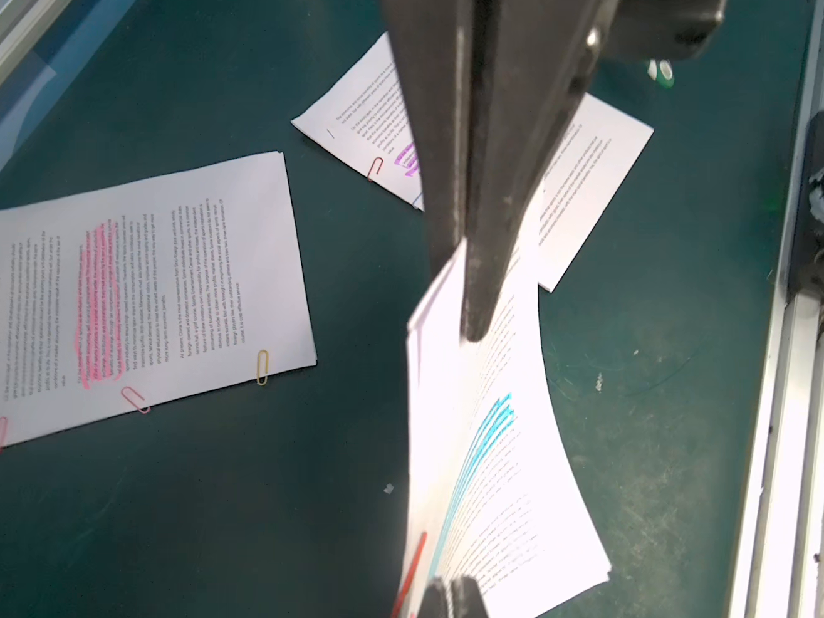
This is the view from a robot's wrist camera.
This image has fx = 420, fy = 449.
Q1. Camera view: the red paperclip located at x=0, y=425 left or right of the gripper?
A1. left

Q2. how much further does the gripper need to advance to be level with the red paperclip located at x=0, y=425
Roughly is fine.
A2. 8 inches

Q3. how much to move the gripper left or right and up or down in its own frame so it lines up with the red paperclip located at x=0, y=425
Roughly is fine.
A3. 14 inches to the left / 4 inches down

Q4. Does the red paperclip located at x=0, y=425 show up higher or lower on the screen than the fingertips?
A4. higher

